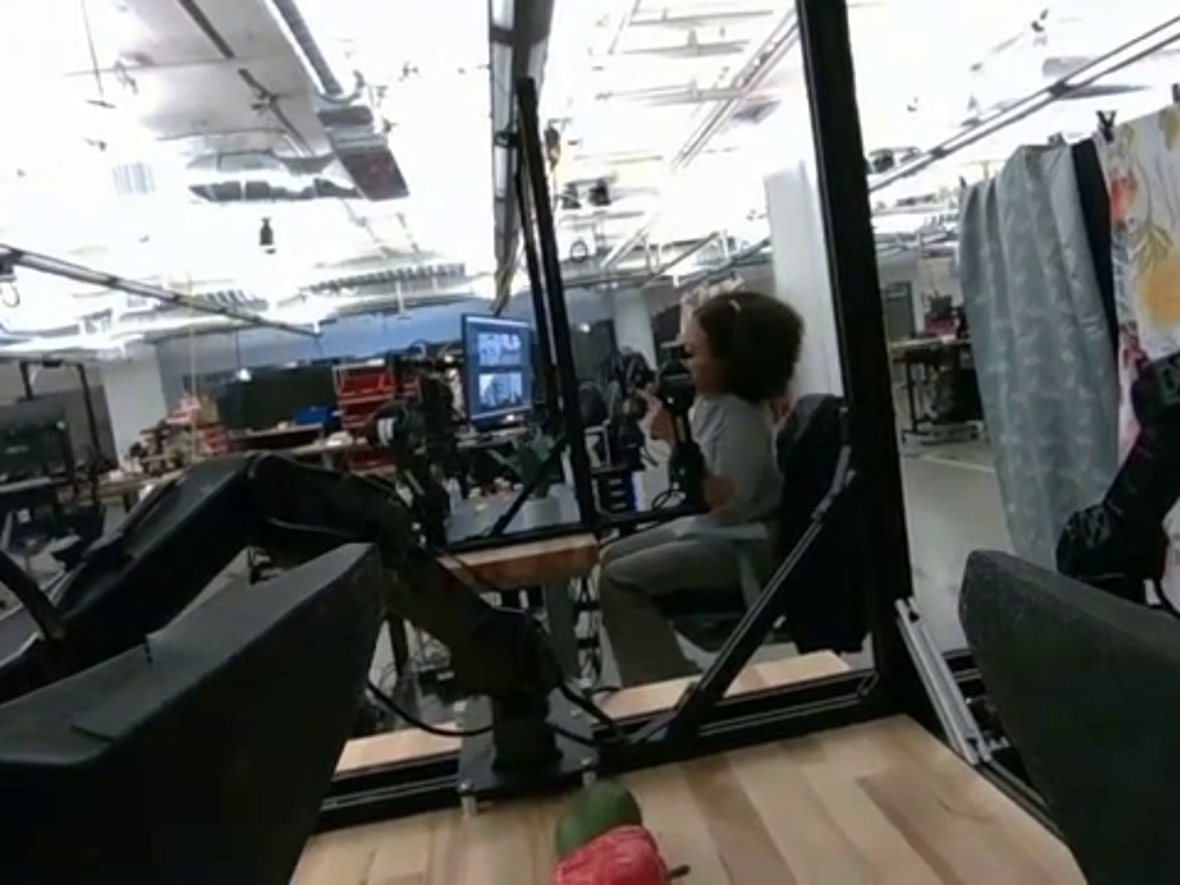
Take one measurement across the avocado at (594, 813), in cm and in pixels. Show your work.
Real size ≈ 5.9 cm
Endpoints: (555, 830), (632, 797)
Apparent size = √((632 − 555)² + (830 − 797)²) = 84 px
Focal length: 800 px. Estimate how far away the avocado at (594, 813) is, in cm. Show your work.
Distance from the camera = focal length × real size ÷ apparent size = 800 × 5.9 ÷ 84 = 56.2 cm
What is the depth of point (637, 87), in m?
4.58
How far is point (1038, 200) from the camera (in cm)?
259.9
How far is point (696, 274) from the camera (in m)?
5.34
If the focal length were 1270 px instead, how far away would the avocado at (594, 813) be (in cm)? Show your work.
Distance from the camera = focal length × real size ÷ apparent size = 1270 × 5.9 ÷ 84 = 89.2 cm
